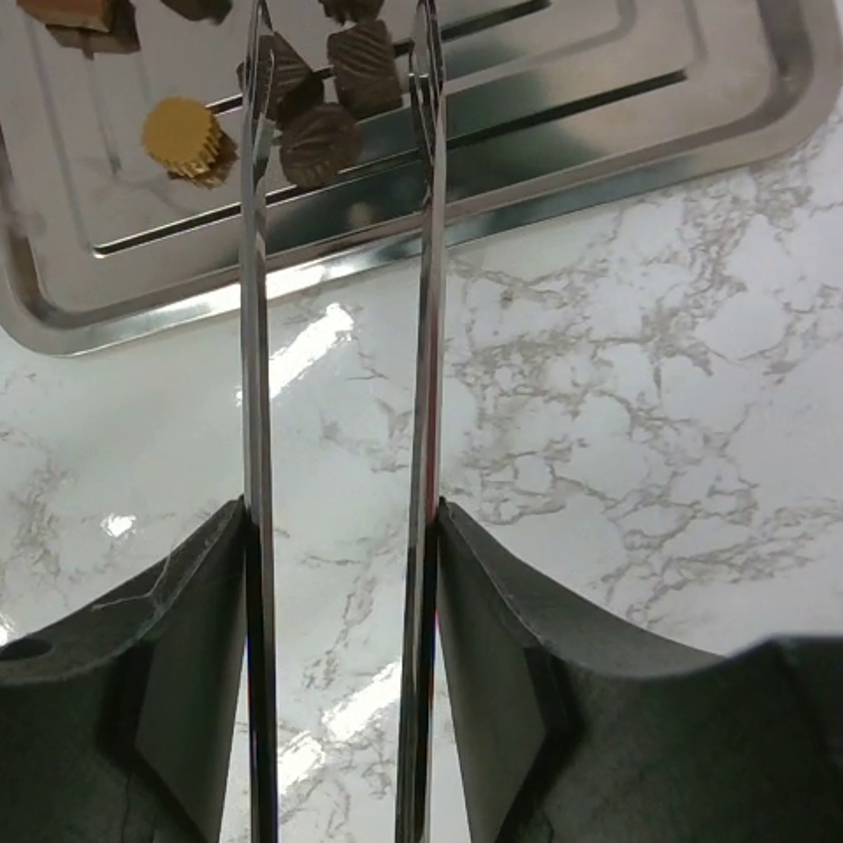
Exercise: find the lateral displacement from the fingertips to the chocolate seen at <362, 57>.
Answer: 8 mm right
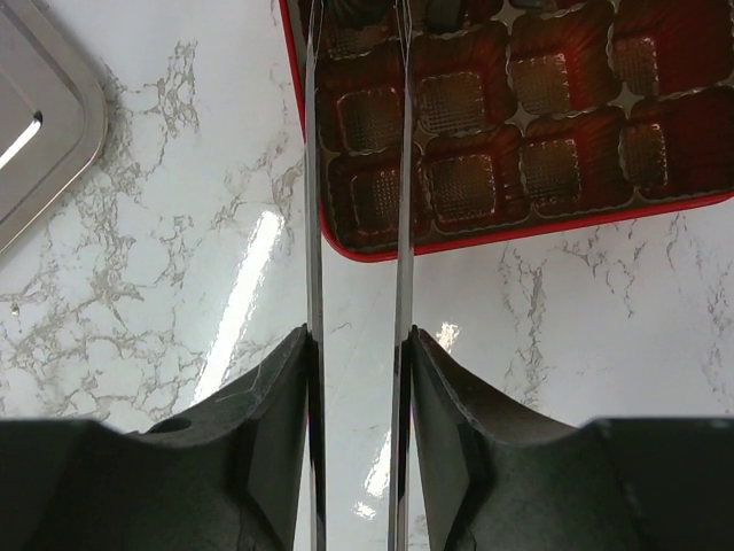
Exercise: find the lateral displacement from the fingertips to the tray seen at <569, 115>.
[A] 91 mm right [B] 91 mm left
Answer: A
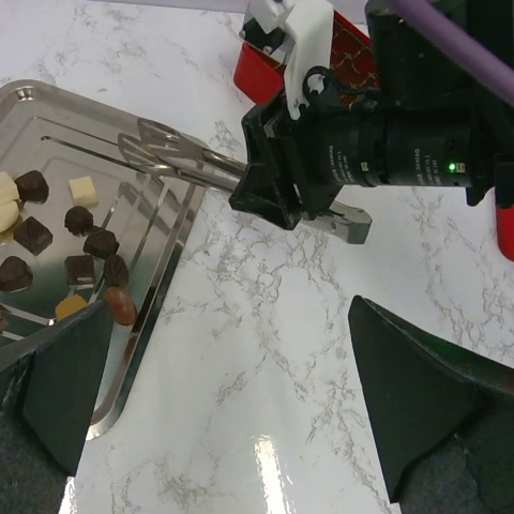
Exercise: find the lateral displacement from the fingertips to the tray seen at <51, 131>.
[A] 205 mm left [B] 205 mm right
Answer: A
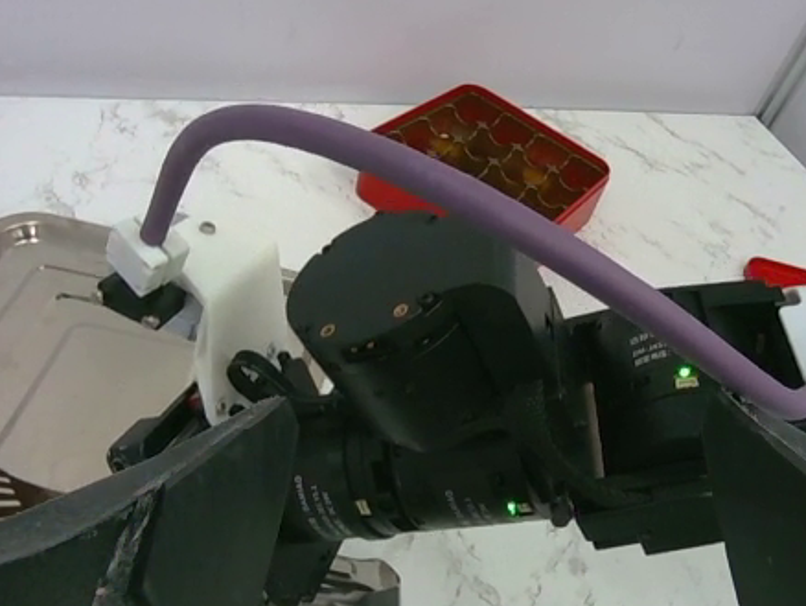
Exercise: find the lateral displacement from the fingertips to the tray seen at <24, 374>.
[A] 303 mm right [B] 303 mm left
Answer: B
